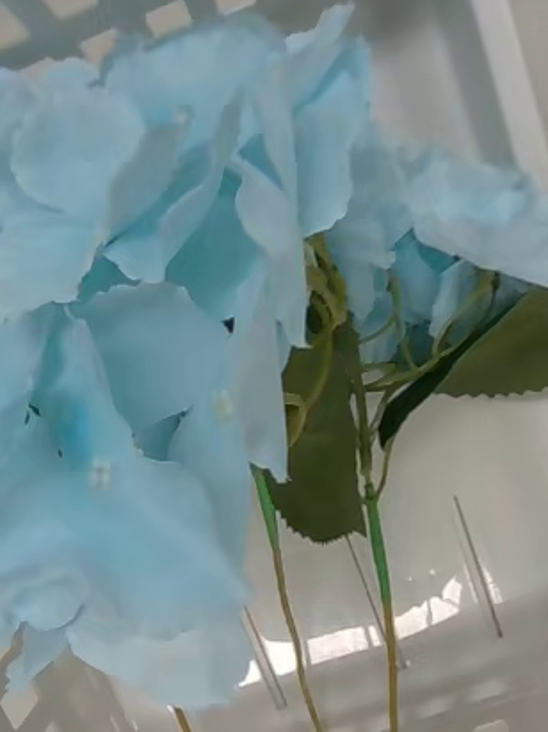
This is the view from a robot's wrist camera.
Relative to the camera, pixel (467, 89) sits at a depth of 27.8 cm.
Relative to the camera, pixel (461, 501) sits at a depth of 30.5 cm.
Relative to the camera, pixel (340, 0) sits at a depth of 28.1 cm.
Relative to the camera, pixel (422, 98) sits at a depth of 29.2 cm.
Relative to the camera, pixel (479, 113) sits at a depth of 27.5 cm.
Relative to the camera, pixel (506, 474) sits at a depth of 30.3 cm.
